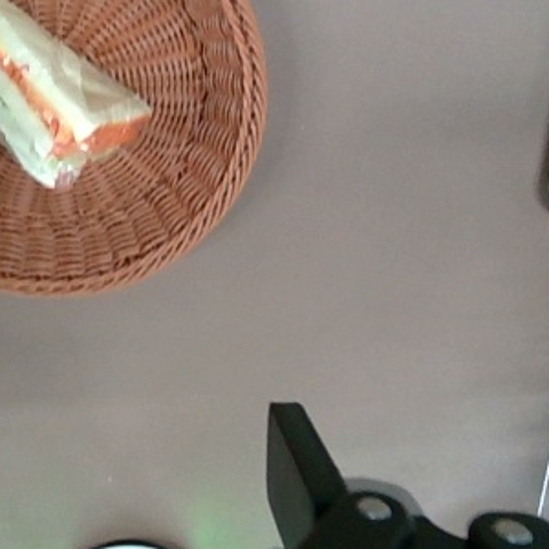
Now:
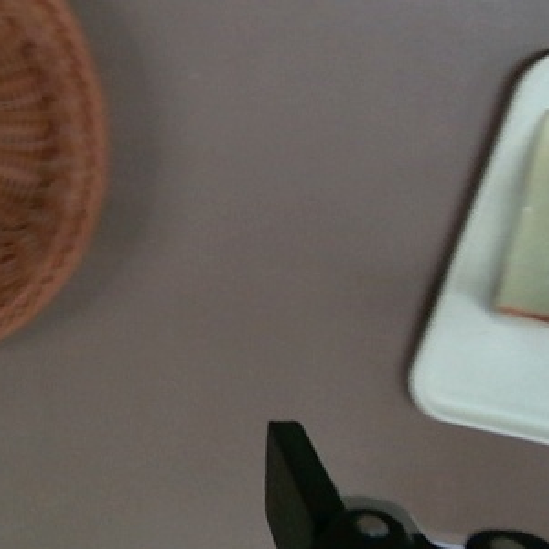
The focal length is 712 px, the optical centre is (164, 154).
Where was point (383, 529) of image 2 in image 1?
on the gripper
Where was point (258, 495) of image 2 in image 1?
[432, 322]
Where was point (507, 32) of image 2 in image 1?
out of view
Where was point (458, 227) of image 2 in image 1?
out of view
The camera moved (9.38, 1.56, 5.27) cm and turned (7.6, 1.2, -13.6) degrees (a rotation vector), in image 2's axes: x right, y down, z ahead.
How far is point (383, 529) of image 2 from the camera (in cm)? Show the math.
Match in image 1: it moves with the camera, so can't triangulate
Depth by eye ≈ 10.1 cm
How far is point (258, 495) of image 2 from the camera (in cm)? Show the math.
Match in image 1: (432, 322)
Lens distortion: small
Without the rotation = (432, 322) rotated by (-7.6, -1.2, 13.6) degrees = (367, 483)
Parallax in x = 367 - 258 = 109 px
Pixels from centre = 367 - 164 = 203 px
Depth = (focal length · move right - pixels from centre · move ahead) / parallax = (712 · 9.38 - 203 · 5.27) / 109 = (6678.56 - 1069.81) / 109 = 5608.75 / 109 = 51.5 cm
